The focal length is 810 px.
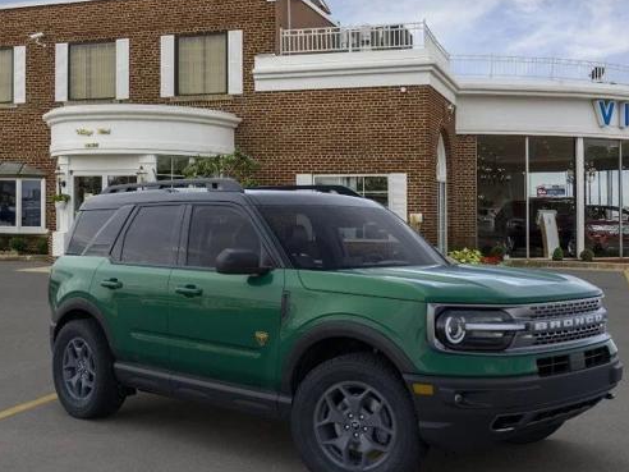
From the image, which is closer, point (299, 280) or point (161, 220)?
point (299, 280)

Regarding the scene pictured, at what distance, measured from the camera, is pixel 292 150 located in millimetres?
22667

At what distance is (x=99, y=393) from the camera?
20.4 feet

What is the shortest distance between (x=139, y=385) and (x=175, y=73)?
64.3 ft

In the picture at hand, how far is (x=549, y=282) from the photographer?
16.2ft

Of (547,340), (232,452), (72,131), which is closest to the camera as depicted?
(547,340)

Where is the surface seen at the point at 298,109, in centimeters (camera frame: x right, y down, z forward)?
(-45, -353, 2253)

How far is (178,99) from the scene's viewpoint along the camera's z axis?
2419 cm

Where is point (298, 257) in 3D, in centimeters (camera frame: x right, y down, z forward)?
(-10, 14, 521)

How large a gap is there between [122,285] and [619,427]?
13.0ft

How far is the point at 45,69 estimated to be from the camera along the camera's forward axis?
25776 mm

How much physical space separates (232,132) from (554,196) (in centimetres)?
1018

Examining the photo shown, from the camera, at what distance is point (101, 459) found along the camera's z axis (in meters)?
5.34

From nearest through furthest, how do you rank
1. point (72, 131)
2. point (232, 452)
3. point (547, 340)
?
point (547, 340) < point (232, 452) < point (72, 131)

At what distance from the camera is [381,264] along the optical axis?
546 centimetres

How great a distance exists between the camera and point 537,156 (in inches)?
996

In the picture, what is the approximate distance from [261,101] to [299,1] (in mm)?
4284

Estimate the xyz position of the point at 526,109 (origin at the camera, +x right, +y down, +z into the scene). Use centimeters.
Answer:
(652, -390, 2500)

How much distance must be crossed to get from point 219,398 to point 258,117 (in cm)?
1838

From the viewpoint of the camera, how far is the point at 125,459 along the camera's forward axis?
535 cm

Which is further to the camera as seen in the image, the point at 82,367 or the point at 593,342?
the point at 82,367

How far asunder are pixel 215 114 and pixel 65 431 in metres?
17.0

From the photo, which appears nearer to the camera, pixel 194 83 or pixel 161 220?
pixel 161 220
